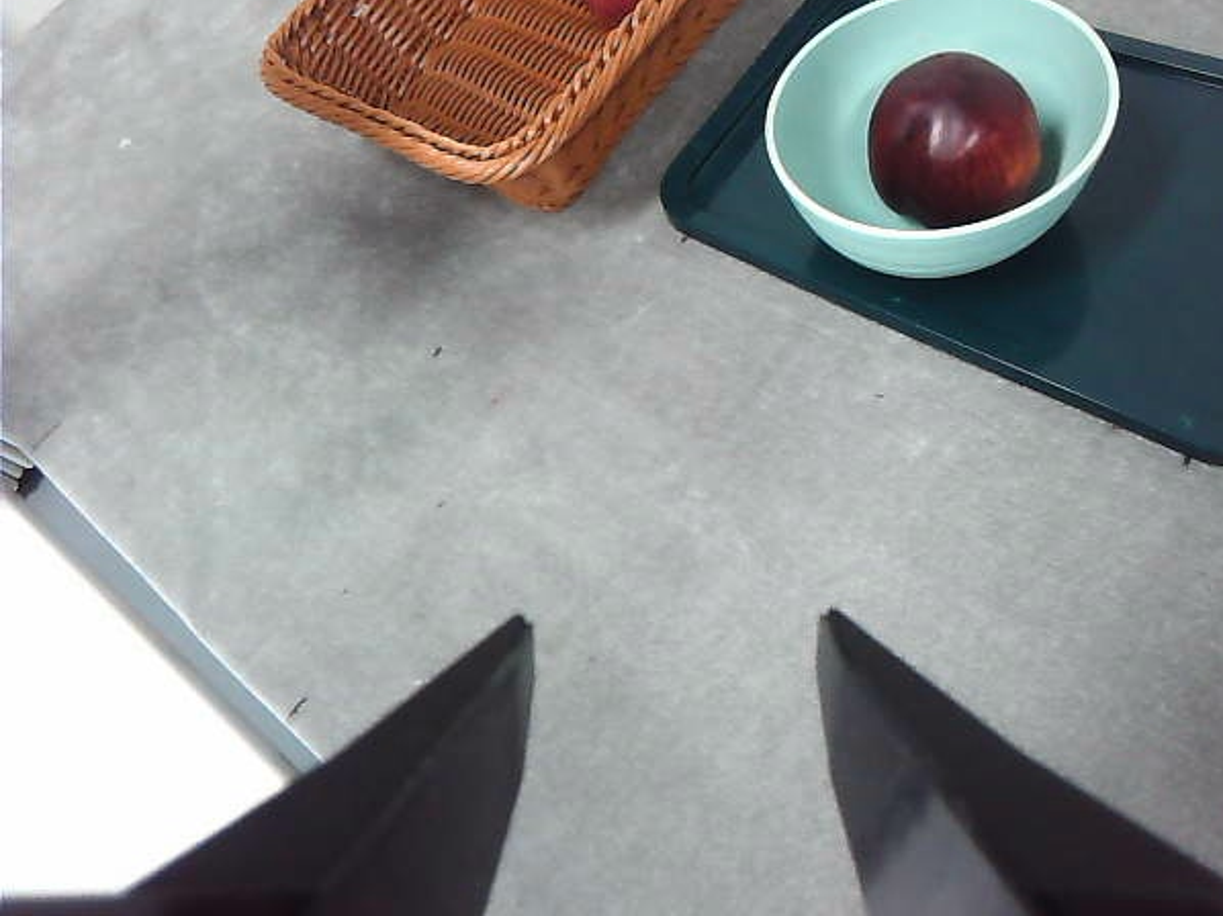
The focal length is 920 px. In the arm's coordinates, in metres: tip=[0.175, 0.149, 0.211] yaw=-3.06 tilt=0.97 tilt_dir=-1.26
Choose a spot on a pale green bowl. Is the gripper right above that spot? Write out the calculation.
Pale green bowl: at (827, 160)
Where the gripper would land: (866, 845)
Gap right in the picture ≈ 0.017 m (measured in the arm's xy plane; from this camera angle, the point appears left of the landing spot)
Gap up in the picture ≈ 0.243 m
Picture right, in the arm's axes = (cos(yaw), sin(yaw)) = (cos(-3.06), sin(-3.06)) = (-0.997, -0.082)
Picture up, in the arm's axes = (-sin(yaw), cos(yaw)) = (0.082, -0.997)
Move = gap right × picture right + gap up × picture up = 0.017 × (-0.997, -0.082) + 0.243 × (0.082, -0.997) = (0.003, -0.244) m
Goal = tip + move = (0.175, 0.149) + (0.003, -0.244) = (0.178, -0.095) m
Length of the move = √(0.003² + (-0.244)²) = 0.244 m
Lined up (within 0.02 m)? 0.244 ≥ 0.02, so no
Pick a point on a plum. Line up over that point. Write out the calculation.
Plum: at (956, 140)
Where the gripper would land: (866, 845)
Gap right in the picture ≈ 0.063 m
Gap up in the picture ≈ 0.214 m
Picture right, in the arm's axes = (cos(yaw), sin(yaw)) = (cos(-3.06), sin(-3.06)) = (-0.997, -0.082)
Picture up, in the arm's axes = (-sin(yaw), cos(yaw)) = (0.082, -0.997)
Move = gap right × picture right + gap up × picture up = 0.063 × (-0.997, -0.082) + 0.214 × (0.082, -0.997) = (-0.045, -0.219) m
Goal = tip + move = (0.175, 0.149) + (-0.045, -0.219) = (0.130, -0.070) m
Length of the move = √((-0.045)² + (-0.219)²) = 0.224 m
Lined up before moving (within 0.02 m)? 0.224 ≥ 0.02, so no
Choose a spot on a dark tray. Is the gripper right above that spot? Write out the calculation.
Dark tray: at (1187, 326)
Where the gripper would land: (866, 845)
Gap right in the picture ≈ 0.130 m
Gap up in the picture ≈ 0.161 m
Picture right, in the arm's axes = (cos(yaw), sin(yaw)) = (cos(-3.06), sin(-3.06)) = (-0.997, -0.082)
Picture up, in the arm's axes = (-sin(yaw), cos(yaw)) = (0.082, -0.997)
Move = gap right × picture right + gap up × picture up = 0.130 × (-0.997, -0.082) + 0.161 × (0.082, -0.997) = (-0.116, -0.171) m
Goal = tip + move = (0.175, 0.149) + (-0.116, -0.171) = (0.059, -0.022) m
Length of the move = √((-0.116)² + (-0.171)²) = 0.207 m
Lined up (within 0.02 m)? 0.207 ≥ 0.02, so no
